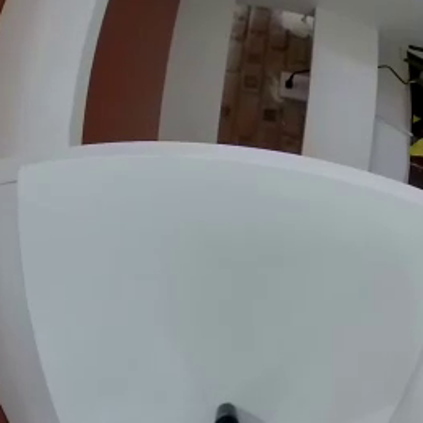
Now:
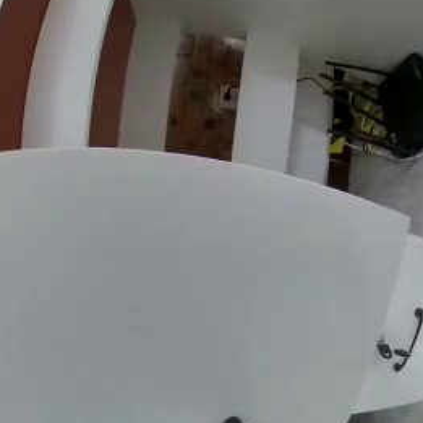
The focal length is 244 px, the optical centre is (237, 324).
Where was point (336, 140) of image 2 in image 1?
[416, 140]
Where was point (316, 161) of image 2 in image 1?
[395, 164]
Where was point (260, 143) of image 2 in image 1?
[334, 138]
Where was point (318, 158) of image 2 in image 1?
[396, 160]
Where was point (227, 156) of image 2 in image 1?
[289, 150]
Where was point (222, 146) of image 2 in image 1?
[285, 141]
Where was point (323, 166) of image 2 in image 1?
[402, 170]
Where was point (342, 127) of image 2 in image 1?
out of view
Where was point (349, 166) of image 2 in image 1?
out of view
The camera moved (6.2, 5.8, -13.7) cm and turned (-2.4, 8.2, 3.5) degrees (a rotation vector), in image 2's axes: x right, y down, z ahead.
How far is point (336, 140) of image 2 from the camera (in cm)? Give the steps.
Same point in image 1: (416, 140)
Lens distortion: too large to triangulate
Depth ≈ 68.2 cm
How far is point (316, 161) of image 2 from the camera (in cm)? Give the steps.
Same point in image 1: (395, 164)
Lens distortion: too large to triangulate
Depth ≈ 70.7 cm
